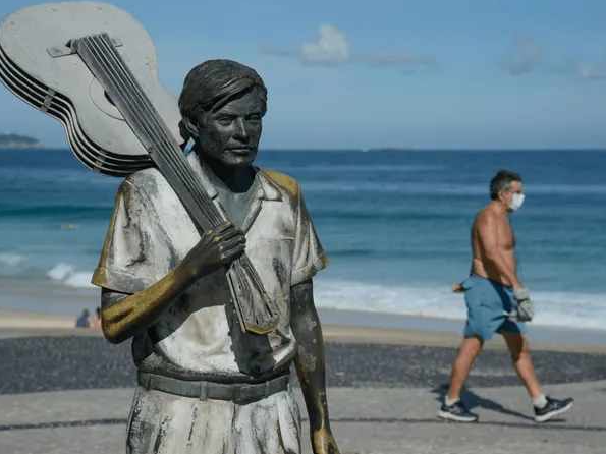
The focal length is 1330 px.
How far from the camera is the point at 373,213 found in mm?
57190

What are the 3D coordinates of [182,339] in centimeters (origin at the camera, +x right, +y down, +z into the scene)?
(-31, 29, 345)

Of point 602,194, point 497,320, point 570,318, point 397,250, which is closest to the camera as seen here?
point 497,320

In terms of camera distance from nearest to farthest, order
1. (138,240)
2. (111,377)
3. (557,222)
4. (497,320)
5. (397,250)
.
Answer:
1. (138,240)
2. (497,320)
3. (111,377)
4. (397,250)
5. (557,222)

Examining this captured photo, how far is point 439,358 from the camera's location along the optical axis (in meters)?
12.6

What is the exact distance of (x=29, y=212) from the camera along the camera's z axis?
58.3m

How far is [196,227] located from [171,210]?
8 centimetres

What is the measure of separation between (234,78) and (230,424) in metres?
0.90

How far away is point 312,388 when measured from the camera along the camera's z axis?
12.4ft

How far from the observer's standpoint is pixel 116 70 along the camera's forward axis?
3.52 metres

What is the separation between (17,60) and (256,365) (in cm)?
101

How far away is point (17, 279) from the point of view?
33.4 m

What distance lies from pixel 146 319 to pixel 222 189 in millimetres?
439

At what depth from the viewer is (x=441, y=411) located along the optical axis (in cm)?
960

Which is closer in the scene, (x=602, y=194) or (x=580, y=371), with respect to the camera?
(x=580, y=371)

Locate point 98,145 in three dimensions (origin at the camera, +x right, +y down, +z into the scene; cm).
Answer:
(-54, -22, 352)

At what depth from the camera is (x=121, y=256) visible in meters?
3.43

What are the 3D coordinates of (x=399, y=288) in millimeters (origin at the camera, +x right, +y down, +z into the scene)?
(2212, 1409, 30375)

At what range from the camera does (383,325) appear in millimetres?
22645

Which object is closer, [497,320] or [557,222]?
[497,320]

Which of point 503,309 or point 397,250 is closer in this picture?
point 503,309

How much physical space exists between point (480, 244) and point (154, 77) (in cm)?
597

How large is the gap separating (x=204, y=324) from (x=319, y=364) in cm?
44
